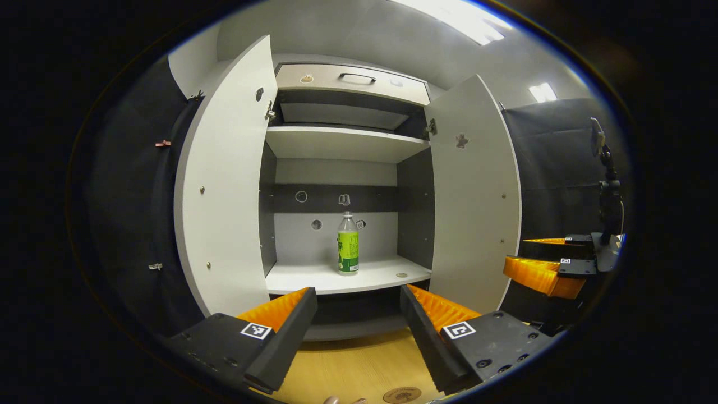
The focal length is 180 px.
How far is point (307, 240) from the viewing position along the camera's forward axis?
2.103ft

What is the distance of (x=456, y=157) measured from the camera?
38.4 centimetres

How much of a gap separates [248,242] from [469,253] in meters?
0.473

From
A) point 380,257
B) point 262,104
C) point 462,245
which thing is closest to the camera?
point 262,104

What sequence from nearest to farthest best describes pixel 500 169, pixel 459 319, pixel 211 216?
pixel 459 319 → pixel 211 216 → pixel 500 169

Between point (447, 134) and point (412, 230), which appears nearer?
point (447, 134)

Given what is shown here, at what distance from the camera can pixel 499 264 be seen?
255 millimetres

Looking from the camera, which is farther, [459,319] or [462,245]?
[462,245]

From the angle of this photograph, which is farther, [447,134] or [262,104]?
[447,134]

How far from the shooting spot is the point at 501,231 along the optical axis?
0.264m

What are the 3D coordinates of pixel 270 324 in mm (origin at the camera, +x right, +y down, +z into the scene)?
(-58, 90, 82)

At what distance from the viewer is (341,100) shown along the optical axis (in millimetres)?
492

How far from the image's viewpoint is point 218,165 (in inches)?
7.13

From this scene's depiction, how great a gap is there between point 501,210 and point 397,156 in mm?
452

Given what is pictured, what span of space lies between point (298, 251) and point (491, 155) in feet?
2.259

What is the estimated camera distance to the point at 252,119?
27.4 centimetres

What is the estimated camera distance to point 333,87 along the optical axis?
42.4 cm

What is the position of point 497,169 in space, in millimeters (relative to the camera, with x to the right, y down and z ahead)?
(277, -78, 269)

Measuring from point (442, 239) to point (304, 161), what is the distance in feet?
1.850

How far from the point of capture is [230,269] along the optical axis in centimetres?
20.0

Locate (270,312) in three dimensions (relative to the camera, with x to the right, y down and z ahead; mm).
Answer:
(-63, 89, 96)

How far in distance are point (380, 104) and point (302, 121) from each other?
0.319 m

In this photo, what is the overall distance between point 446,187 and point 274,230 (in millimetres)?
597
